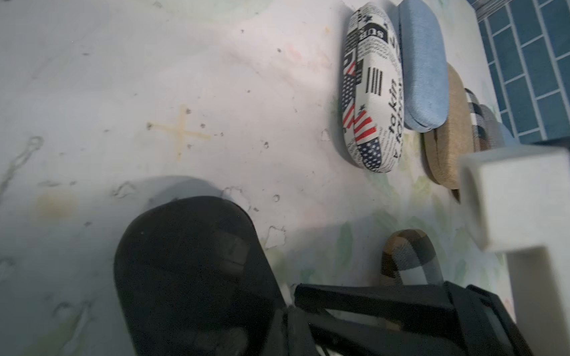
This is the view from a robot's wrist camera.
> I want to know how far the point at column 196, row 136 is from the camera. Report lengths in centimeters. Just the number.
13.2
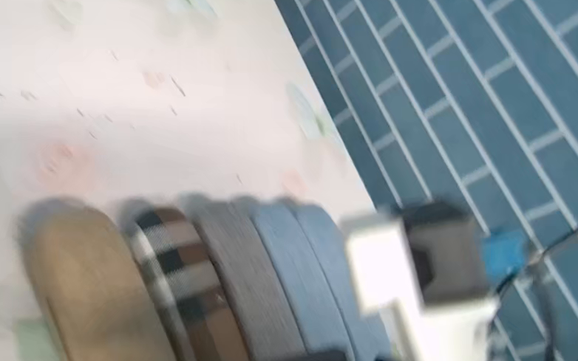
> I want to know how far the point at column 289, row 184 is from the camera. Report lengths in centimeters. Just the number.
56.5
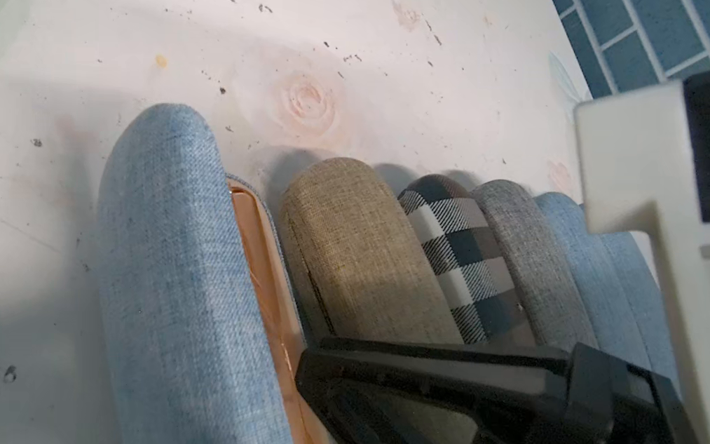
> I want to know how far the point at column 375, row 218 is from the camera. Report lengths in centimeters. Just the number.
21.6
